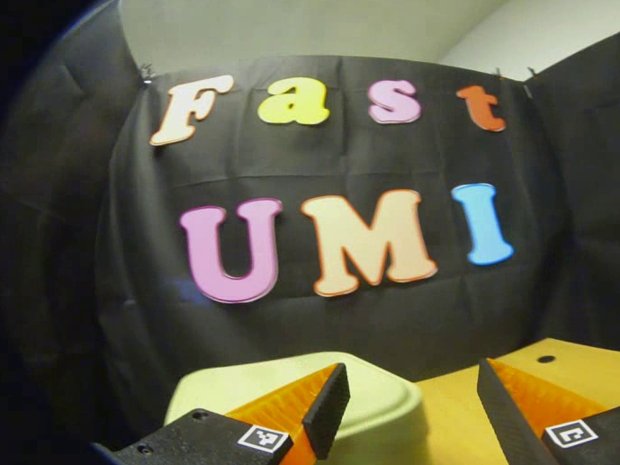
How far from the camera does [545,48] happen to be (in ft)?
2.429

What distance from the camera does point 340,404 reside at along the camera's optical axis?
123mm

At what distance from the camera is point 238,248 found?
734 millimetres

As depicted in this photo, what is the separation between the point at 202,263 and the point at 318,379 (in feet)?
2.193

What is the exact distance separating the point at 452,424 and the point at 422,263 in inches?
18.39

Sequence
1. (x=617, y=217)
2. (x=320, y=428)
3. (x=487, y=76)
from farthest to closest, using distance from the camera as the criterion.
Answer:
(x=487, y=76) → (x=617, y=217) → (x=320, y=428)

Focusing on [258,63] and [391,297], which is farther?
[258,63]

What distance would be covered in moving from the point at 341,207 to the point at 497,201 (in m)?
0.487

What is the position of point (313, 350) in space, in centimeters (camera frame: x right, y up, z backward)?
(-1.0, -33.7, -67.7)

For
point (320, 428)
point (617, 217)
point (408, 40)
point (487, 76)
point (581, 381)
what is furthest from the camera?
point (408, 40)

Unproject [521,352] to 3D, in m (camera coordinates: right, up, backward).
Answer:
(0.590, -0.422, -0.599)

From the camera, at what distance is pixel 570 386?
328mm

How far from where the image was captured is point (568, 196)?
2.271ft

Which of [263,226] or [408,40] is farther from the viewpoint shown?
[408,40]

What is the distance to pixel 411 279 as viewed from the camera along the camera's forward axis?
0.696 m

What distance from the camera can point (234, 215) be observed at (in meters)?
0.751

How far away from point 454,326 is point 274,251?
534 millimetres

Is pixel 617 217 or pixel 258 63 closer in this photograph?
pixel 617 217

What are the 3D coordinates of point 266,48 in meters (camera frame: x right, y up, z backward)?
(-0.459, 1.456, -1.643)

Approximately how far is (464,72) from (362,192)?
0.788 m

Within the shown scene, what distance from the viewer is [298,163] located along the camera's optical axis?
0.778m

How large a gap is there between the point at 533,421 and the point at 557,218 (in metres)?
1.000

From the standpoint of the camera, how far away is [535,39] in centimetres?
78.3
